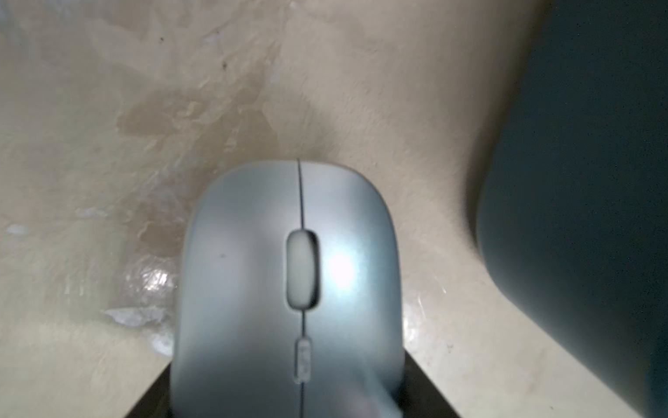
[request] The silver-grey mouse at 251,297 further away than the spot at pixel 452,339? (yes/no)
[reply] no
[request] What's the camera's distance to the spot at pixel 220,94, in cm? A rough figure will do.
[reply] 8
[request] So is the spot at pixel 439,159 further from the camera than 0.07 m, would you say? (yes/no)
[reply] yes
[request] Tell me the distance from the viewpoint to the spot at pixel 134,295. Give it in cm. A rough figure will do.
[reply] 9
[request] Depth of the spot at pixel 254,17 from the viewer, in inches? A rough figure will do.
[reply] 3
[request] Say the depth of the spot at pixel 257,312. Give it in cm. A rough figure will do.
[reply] 7
